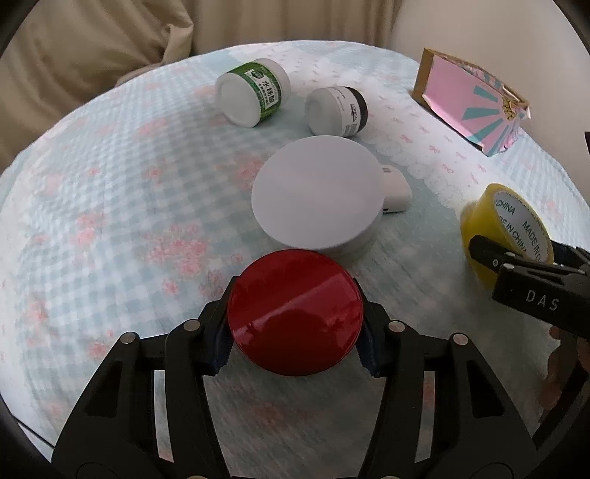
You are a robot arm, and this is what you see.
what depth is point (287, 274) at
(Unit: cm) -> 9.0 centimeters
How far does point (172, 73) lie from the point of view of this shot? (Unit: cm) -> 35.5 centimeters
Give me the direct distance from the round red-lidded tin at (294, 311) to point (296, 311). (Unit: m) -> 0.001 meters
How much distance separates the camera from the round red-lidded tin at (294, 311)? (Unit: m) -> 0.082 meters
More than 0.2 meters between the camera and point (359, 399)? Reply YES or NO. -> NO
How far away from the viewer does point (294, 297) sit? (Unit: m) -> 0.085 meters
